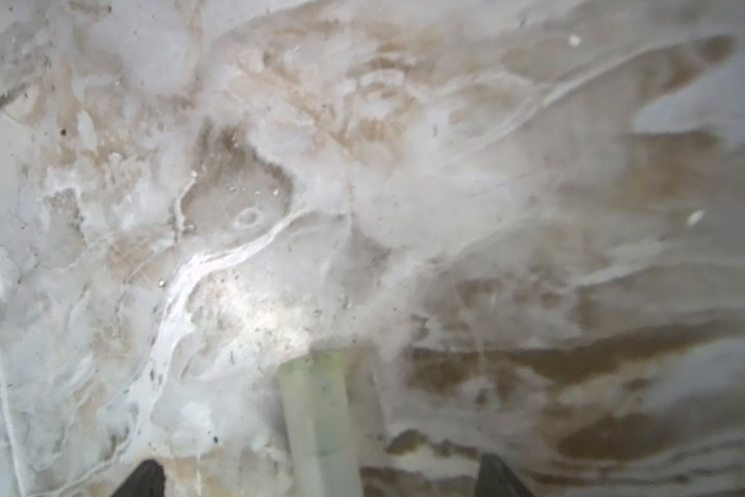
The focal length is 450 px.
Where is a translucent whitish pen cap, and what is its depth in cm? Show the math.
Position in the image: (314, 387)
Edge pixels: (292, 454), (354, 444)
Apparent span = sqrt((354 - 292)^2 + (454 - 444)^2) = 63 px
Physical span: about 1.7 cm
Depth = focal length * physical span / apparent span = 450 * 1.7 / 63 = 12.1 cm
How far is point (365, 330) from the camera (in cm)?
11.0
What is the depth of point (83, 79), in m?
0.143
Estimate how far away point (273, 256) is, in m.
0.119
